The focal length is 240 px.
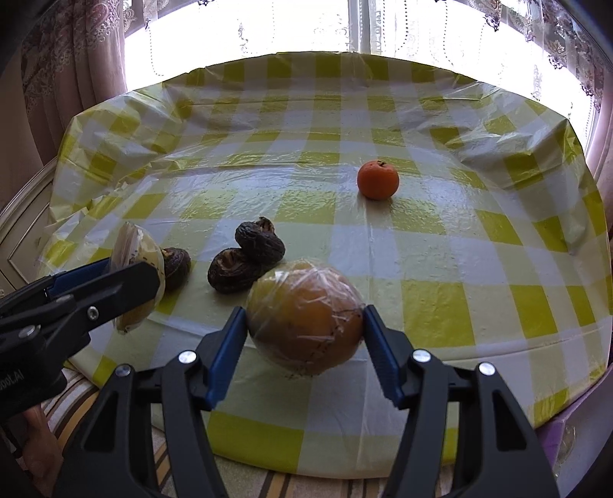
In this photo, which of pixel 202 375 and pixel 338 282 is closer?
pixel 202 375

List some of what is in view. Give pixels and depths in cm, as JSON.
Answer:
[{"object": "wrapped round fruit", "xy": [305, 317], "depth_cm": 10.3}]

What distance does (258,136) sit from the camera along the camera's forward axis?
405 millimetres

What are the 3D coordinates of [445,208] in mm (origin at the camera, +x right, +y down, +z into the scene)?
(158, -50, 230)

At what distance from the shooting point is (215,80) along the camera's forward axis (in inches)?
17.38

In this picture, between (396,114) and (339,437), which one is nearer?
(339,437)

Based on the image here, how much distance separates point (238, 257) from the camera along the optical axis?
165 millimetres

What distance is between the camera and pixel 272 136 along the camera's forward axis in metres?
0.395

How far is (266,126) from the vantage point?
0.425 m

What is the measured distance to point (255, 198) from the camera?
253 mm

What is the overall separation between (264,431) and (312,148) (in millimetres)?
359

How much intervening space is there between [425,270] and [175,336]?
0.201 metres

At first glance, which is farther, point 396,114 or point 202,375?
point 396,114

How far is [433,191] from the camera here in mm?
253

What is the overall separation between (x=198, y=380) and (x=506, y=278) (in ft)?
0.802

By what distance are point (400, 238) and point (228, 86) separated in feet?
1.771

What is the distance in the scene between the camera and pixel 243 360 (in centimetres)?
13.5

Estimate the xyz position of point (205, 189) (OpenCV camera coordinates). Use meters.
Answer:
(-0.128, -0.081, 0.278)
